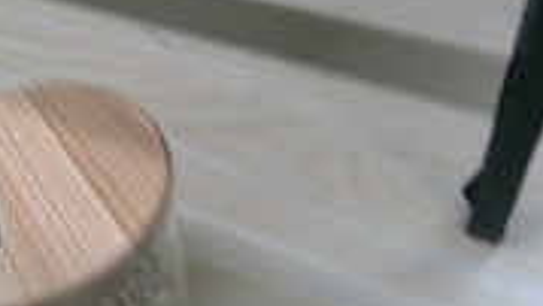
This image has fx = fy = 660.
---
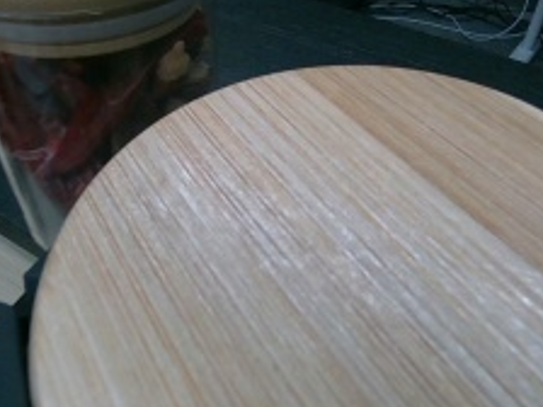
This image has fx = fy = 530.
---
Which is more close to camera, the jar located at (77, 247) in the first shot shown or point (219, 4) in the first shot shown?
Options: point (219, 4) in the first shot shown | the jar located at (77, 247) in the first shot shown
the jar located at (77, 247) in the first shot shown
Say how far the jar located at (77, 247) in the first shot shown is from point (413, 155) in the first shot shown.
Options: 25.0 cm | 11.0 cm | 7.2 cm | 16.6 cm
16.6 cm
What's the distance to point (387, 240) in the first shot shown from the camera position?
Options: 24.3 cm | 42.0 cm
24.3 cm
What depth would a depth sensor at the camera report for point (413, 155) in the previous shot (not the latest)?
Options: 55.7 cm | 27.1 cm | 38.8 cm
27.1 cm
